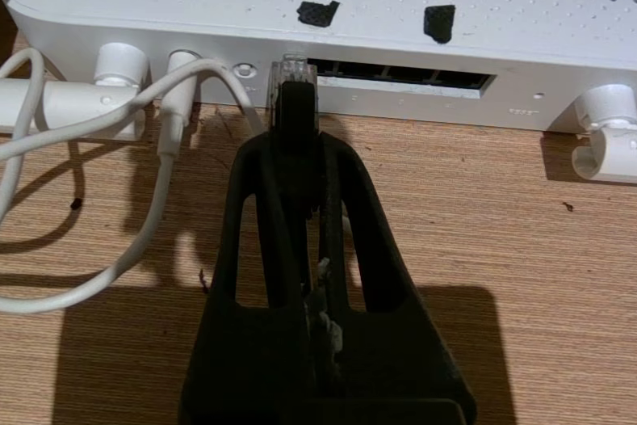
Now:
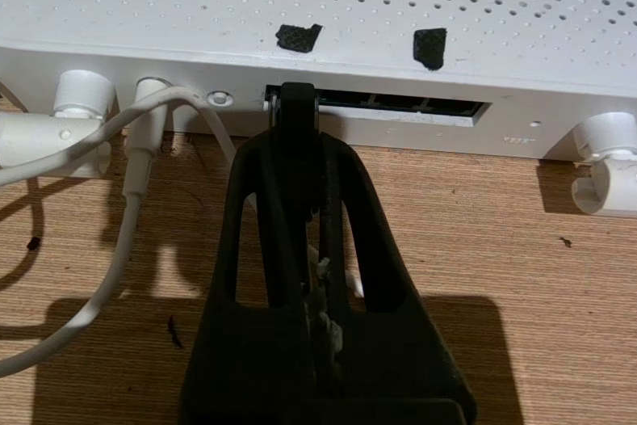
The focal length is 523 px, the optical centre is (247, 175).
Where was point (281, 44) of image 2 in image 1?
[301, 19]
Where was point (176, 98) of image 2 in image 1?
[205, 69]
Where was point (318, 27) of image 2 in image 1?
[336, 4]
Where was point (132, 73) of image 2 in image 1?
[165, 46]
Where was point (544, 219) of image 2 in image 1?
[548, 185]
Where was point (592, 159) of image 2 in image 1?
[591, 128]
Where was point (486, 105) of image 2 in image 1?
[492, 77]
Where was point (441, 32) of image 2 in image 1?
[450, 9]
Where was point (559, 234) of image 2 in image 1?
[561, 199]
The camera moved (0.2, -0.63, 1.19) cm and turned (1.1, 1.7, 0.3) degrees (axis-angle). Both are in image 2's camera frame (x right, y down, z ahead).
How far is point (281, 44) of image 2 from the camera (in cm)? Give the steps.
In image 1: (301, 19)
Lens distortion: small
With the camera's turn undone = (301, 19) rotated by (-1.1, -1.7, -0.3) degrees = (284, 30)
Parallax in y = 30 - 44 = -14 px
Pixels from centre = 30 - 175 = -145 px
Depth = (focal length · move down - pixels from centre · move ahead) / parallax = (523 · (-0.63) - (-145) · 1.19) / (-14) = (-329.49 - (-172.55)) / (-14) = -156.94 / (-14) = 11.2 cm
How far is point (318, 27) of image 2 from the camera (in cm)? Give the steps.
In image 1: (336, 4)
Lens distortion: small
With the camera's turn undone = (336, 4) rotated by (-1.1, -1.7, -0.3) degrees = (319, 15)
Parallax in y = 15 - 27 = -12 px
Pixels from centre = 15 - 175 = -160 px
Depth = (focal length · move down - pixels from centre · move ahead) / parallax = (523 · (-0.63) - (-160) · 1.19) / (-12) = (-329.49 - (-190.4)) / (-12) = -139.09 / (-12) = 11.6 cm
